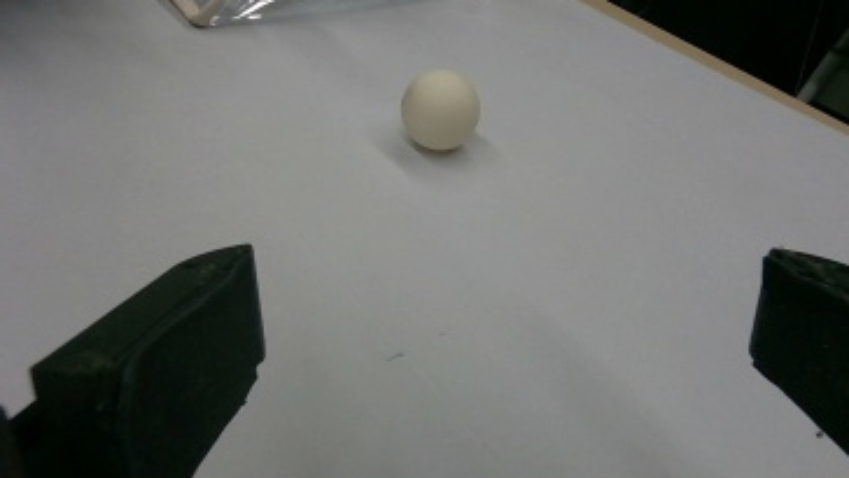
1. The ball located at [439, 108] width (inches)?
around 1.5 inches
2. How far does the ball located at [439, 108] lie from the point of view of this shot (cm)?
around 23.9 centimeters
